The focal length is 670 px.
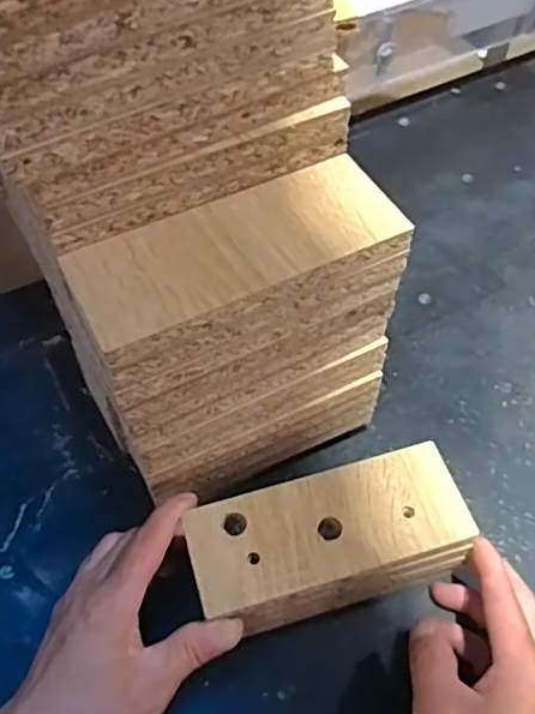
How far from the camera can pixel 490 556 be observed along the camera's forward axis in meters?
0.383

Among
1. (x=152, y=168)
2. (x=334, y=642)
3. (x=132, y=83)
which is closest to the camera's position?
(x=132, y=83)

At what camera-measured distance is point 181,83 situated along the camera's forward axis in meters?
0.295

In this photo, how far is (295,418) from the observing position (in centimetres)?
42.5

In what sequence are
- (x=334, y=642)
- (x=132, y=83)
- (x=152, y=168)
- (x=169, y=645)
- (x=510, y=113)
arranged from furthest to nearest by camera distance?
(x=510, y=113)
(x=334, y=642)
(x=169, y=645)
(x=152, y=168)
(x=132, y=83)

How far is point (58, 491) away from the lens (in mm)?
466

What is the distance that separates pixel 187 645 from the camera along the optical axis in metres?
0.356

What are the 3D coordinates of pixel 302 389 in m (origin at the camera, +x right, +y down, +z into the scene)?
(0.022, 0.020, 0.405)

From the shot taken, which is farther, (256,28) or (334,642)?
(334,642)

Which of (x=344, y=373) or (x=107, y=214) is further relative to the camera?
(x=344, y=373)

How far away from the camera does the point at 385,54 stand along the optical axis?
658mm

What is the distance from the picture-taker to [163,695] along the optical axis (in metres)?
0.346

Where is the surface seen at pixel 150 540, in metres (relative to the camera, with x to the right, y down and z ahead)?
(-0.067, 0.105, 0.375)

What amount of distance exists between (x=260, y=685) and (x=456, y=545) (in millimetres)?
145

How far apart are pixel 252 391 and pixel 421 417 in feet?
0.587

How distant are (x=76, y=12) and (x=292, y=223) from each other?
0.438ft

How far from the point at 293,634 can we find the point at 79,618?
13.6cm

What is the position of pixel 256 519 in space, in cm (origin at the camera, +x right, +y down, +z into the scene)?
(-0.7, 9.7, 39.3)

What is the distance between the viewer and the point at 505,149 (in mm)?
685

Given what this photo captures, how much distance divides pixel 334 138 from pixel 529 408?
10.62 inches

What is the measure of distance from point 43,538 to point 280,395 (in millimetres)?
196

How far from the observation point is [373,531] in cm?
38.6

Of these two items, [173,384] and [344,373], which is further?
[344,373]
